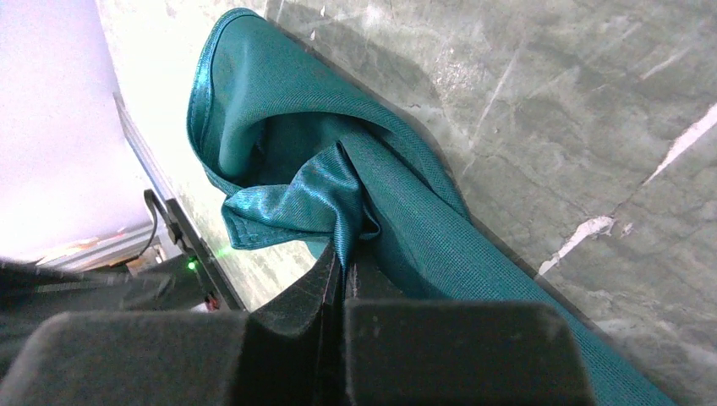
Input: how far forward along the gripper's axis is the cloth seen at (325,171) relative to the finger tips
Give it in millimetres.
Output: 6mm
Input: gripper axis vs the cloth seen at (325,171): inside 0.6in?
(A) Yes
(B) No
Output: (B)
